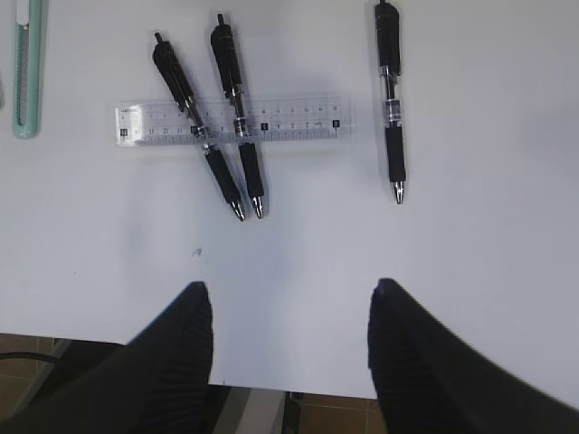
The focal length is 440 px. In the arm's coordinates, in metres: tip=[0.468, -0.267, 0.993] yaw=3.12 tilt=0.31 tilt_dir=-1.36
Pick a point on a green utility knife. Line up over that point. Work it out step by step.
Green utility knife: pixel (29, 92)
Going straight down, the gripper lands at: (303, 200)
Gap right in the picture ≈ -0.199 m
Gap up in the picture ≈ 0.079 m
Picture right, in the arm's axes = (cos(yaw), sin(yaw)) = (cos(3.12), sin(3.12)) = (-1.000, 0.022)
Picture up, in the arm's axes = (-sin(yaw), cos(yaw)) = (-0.022, -1.000)
Move = gap right · picture right + gap up · picture up = -0.199 · (-1.000, 0.022) + 0.079 · (-0.022, -1.000) = (0.197, -0.083) m
New position = tip + move = (0.468, -0.267) + (0.197, -0.083) = (0.665, -0.350) m
Length of the move = √(0.197² + (-0.083)²) = 0.214 m
Already lined up (within 0.02 m)? 0.214 ≥ 0.02, so no
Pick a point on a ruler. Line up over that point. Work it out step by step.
Ruler: pixel (308, 117)
Going straight down, the gripper lands at: (303, 200)
Gap right in the picture ≈ 0.004 m
Gap up in the picture ≈ 0.059 m
Picture right, in the arm's axes = (cos(yaw), sin(yaw)) = (cos(3.12), sin(3.12)) = (-1.000, 0.022)
Picture up, in the arm's axes = (-sin(yaw), cos(yaw)) = (-0.022, -1.000)
Move = gap right · picture right + gap up · picture up = 0.004 · (-1.000, 0.022) + 0.059 · (-0.022, -1.000) = (-0.005, -0.059) m
New position = tip + move = (0.468, -0.267) + (-0.005, -0.059) = (0.463, -0.326) m
Length of the move = √((-0.005)² + (-0.059)²) = 0.059 m
Already lined up (within 0.02 m)? 0.059 ≥ 0.02, so no
